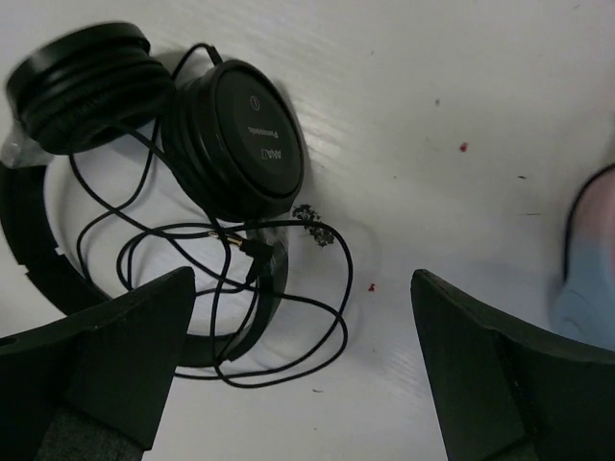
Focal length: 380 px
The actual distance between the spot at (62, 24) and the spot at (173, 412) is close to 25 centimeters.
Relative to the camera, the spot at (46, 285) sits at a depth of 22 centimeters.
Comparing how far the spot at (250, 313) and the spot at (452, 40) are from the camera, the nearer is the spot at (452, 40).
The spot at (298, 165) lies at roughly 19 centimeters from the camera.
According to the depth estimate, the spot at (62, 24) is 21 centimeters from the camera.
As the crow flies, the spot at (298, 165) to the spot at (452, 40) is 10 centimeters.
